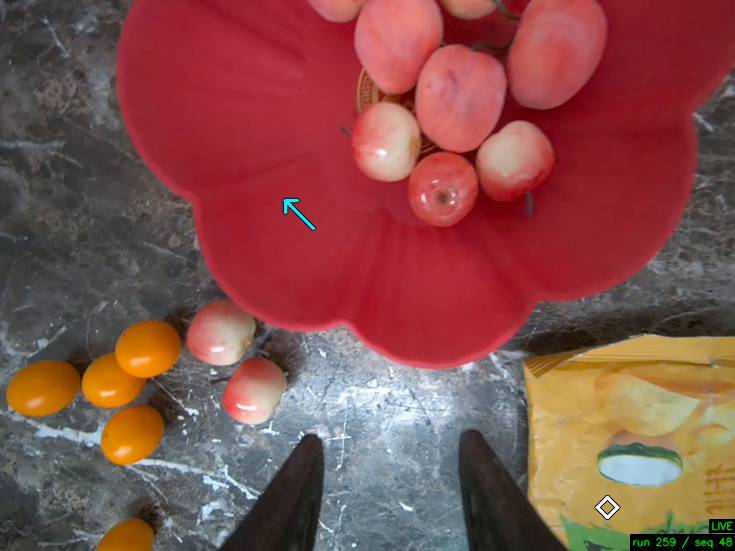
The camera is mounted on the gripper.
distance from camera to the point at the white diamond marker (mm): 166
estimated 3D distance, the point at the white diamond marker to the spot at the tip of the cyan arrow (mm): 243
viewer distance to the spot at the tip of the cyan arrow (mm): 174
